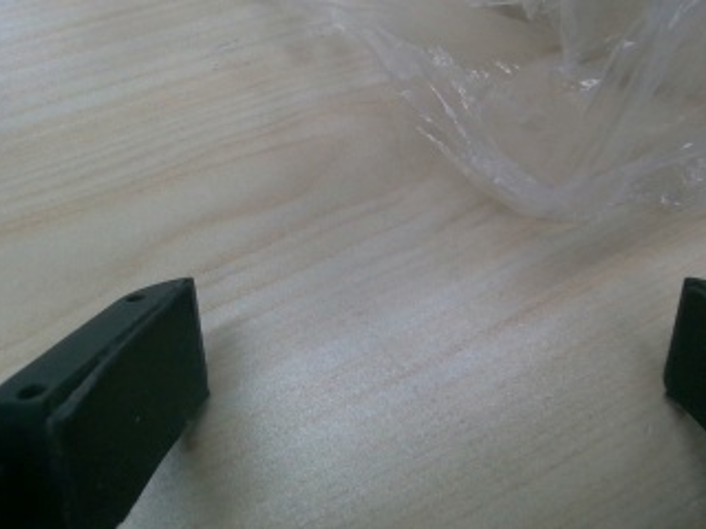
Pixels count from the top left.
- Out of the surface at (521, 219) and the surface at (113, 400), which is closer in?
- The surface at (113, 400).
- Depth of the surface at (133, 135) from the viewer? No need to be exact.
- 139 millimeters.
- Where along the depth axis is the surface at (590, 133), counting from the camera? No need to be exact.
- 122 millimeters.
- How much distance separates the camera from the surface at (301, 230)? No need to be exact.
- 123 millimeters.
